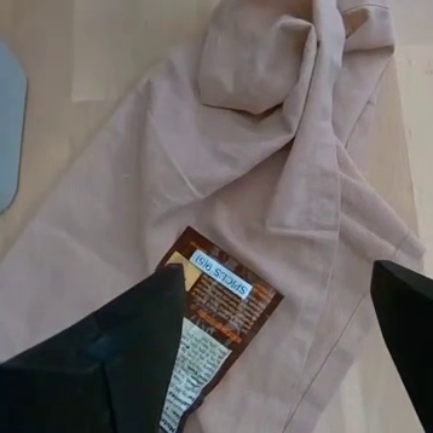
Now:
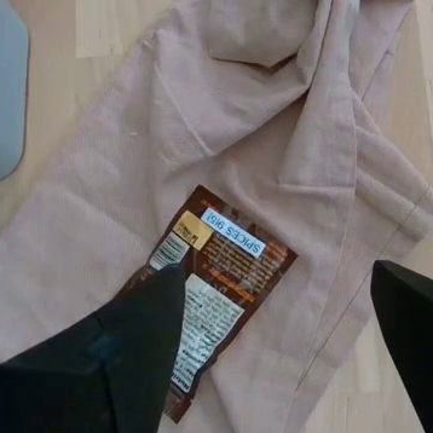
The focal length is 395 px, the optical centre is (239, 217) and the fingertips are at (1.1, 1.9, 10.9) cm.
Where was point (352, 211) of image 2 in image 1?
[336, 253]
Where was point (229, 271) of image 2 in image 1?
[217, 313]
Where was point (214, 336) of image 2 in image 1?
[201, 378]
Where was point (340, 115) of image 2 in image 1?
[324, 161]
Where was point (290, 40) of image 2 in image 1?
[277, 90]
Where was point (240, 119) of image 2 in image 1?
[228, 163]
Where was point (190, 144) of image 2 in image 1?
[180, 187]
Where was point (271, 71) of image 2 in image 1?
[259, 119]
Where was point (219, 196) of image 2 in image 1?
[207, 238]
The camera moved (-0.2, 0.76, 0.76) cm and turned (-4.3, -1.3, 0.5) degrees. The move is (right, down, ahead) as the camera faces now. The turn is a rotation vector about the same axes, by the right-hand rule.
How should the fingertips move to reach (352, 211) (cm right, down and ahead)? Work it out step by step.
Same point in image 1: (336, 253)
Lens distortion: small, but the shift is too small to rely on once the turn is undone
Depth ≈ 24.3 cm
Right of the camera = (x − centre x) × depth ÷ focal length = (352 − 239) × 24.3 ÷ 395 = 7.0 cm
Down from the camera = (y − centre y) × depth ÷ focal length = (211 − 217) × 24.3 ÷ 395 = -0.4 cm
From the fingertips = (right, down, depth) − fingertips = (7.0, -0.4, 24.3) − (1.1, 1.9, 10.9) = (5.9, -2.3, 13.4) cm
Between the fingers? no
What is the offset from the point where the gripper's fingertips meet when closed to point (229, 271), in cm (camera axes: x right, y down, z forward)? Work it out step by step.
Same point in image 1: (217, 313)
Lens distortion: small
Without the rotation = (217, 313) rotated by (4.3, 1.3, -0.5) degrees = (227, 282)
Disparity in y = 282 − 271 = 11 px
Pixels from centre = 282 − 217 = 65 px
Depth = (focal length × move down − pixels from centre × move ahead) ÷ disparity = (395 × 0.76 − 65 × 0.76) ÷ 11 = (300.2 − 49.4) ÷ 11 = 250.8 ÷ 11 = 22.8 cm
Right of the camera = (x − centre x) × depth ÷ focal length = (229 − 239) × 22.8 ÷ 395 = -0.6 cm
Down from the camera = (y − centre y) × depth ÷ focal length = (271 − 217) × 22.8 ÷ 395 = 3.1 cm
From the fingertips = (right, down, depth) − fingertips = (-0.6, 3.1, 22.8) − (1.1, 1.9, 10.9) = (-1.7, 1.2, 11.9) cm
Between the fingers? no
